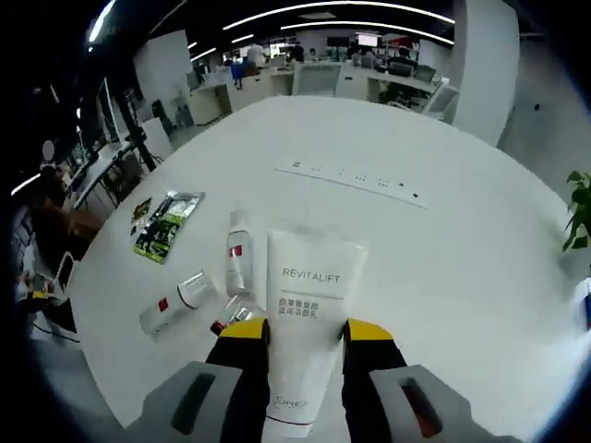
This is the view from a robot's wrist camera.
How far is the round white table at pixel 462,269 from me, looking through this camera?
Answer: From where the picture was taken, the round white table at pixel 462,269 is about 21.1 centimetres away.
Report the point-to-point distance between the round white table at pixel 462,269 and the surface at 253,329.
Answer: Straight-line distance, the round white table at pixel 462,269 to the surface at 253,329: 27.6 centimetres.
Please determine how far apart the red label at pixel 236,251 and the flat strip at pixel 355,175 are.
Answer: A string stretched from the red label at pixel 236,251 to the flat strip at pixel 355,175 would measure 24.5 centimetres.
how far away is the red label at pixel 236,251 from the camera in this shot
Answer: The scene depth at the red label at pixel 236,251 is 21.9 centimetres.
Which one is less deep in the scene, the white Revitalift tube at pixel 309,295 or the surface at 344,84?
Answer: Between the white Revitalift tube at pixel 309,295 and the surface at 344,84, the one closer to the camera is the white Revitalift tube at pixel 309,295.
